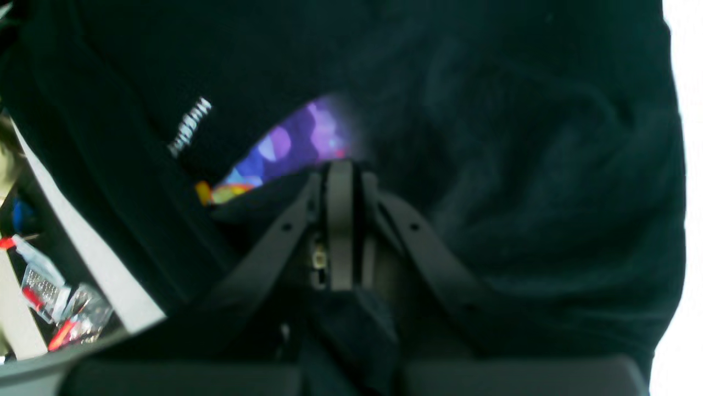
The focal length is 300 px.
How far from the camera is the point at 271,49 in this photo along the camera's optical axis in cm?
22.7

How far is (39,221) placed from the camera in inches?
22.90

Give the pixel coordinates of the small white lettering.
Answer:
[190,126]

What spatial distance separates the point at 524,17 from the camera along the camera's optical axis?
197 mm

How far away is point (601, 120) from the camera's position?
184 mm

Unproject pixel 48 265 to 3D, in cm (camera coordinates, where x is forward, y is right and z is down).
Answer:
(57.5, -59.0, 13.0)

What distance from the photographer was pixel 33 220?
0.58 metres

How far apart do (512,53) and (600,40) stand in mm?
51

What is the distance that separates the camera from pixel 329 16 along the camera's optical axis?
0.22 m

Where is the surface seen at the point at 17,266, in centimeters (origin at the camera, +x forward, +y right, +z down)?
(57.6, -65.6, 13.3)

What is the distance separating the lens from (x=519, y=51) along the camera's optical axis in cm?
20.0

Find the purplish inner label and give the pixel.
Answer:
(299,141)

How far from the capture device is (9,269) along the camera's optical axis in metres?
0.57
